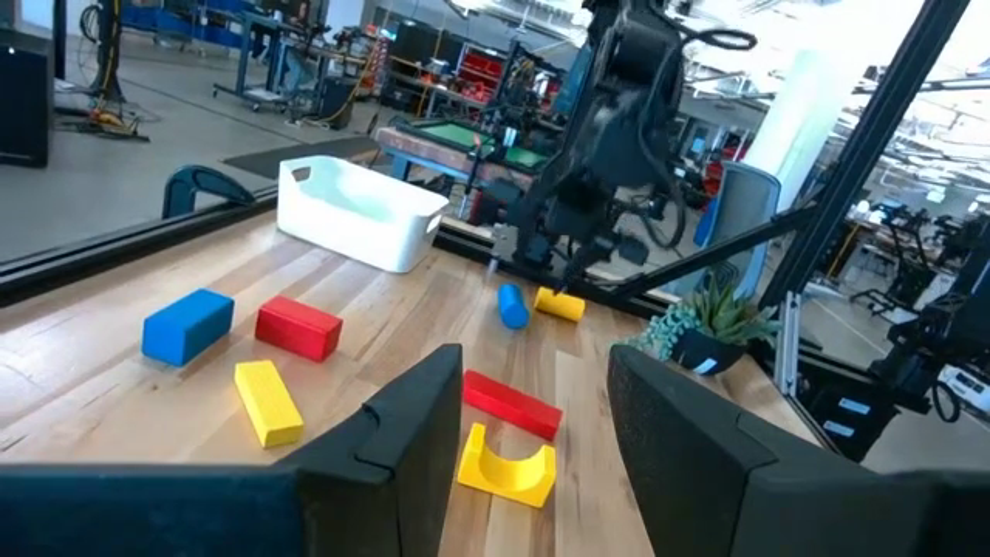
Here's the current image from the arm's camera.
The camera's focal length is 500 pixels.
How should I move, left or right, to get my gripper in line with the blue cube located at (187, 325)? left
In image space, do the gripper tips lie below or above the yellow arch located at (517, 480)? above
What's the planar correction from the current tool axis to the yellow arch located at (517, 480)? right by 2 mm and down by 189 mm
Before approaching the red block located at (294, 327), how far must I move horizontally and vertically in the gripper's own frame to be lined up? left by 174 mm and down by 114 mm
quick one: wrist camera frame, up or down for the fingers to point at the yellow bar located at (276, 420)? down
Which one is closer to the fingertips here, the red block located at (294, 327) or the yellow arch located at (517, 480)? the yellow arch
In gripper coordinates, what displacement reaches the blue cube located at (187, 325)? left by 230 mm, down by 92 mm and forward by 222 mm
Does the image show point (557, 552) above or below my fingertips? below
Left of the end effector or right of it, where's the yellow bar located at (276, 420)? left
